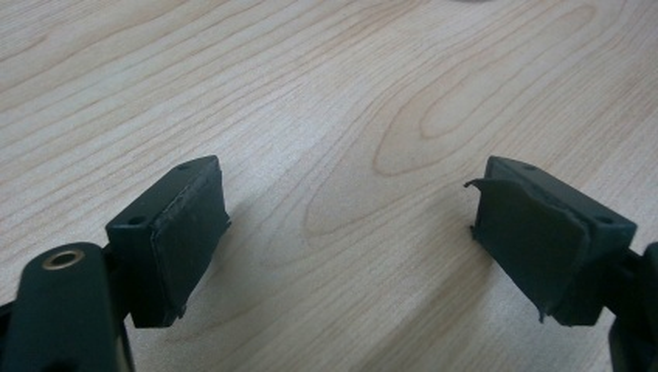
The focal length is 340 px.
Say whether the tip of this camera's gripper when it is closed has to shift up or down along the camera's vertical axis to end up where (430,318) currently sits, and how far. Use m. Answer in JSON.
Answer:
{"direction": "down", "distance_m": 0.034}

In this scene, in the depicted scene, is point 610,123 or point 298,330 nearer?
point 298,330

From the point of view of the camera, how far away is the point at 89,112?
11.9cm

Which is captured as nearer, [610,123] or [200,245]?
[200,245]

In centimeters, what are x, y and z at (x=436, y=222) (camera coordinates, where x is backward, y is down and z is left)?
(-10.2, 1.1, -3.3)

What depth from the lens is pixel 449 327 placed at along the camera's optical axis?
0.295ft

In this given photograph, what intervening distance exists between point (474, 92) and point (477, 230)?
0.054m

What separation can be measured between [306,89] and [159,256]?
8.2 cm

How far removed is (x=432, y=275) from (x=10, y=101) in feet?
0.512

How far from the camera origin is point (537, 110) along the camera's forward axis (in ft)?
0.394

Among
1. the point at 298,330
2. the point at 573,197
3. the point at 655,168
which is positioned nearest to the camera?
the point at 573,197

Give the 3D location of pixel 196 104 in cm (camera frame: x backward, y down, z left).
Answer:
(-12.0, -2.9, 4.8)

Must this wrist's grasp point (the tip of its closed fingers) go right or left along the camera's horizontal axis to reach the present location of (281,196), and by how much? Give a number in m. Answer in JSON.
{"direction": "left", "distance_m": 0.025}

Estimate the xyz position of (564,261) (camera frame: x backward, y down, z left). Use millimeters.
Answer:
(-64, 14, -45)

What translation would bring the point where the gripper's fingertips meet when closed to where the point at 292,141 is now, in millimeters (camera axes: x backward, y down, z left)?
(-2, -17, 22)

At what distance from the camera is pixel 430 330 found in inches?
3.52

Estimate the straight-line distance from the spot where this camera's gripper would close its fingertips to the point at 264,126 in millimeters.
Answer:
40

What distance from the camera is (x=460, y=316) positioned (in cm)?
9.1

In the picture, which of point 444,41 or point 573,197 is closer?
point 573,197

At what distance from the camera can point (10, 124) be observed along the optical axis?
0.116m

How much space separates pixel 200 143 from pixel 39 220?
0.053 m

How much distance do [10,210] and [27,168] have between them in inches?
0.57

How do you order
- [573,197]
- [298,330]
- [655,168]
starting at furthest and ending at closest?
[655,168] > [298,330] > [573,197]

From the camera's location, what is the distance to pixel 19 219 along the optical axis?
4.02 inches

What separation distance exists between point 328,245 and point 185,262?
0.138ft

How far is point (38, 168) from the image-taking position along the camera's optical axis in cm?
10.9

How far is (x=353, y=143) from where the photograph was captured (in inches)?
4.48
